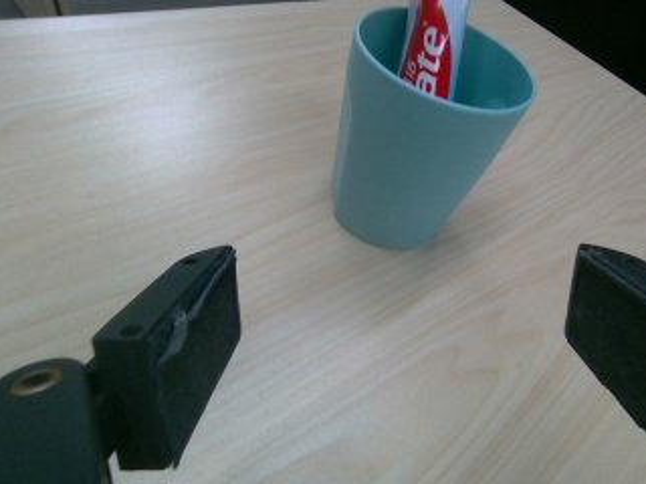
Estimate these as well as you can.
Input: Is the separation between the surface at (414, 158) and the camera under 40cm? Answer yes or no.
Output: Yes.
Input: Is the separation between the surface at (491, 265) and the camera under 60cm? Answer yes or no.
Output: Yes.
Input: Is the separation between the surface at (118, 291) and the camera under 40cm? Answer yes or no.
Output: Yes.
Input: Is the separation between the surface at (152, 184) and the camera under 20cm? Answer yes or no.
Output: No.
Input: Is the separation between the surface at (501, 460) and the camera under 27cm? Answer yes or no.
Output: Yes.
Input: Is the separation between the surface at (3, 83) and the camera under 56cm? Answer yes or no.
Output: Yes.
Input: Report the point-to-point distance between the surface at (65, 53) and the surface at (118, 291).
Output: approx 19cm
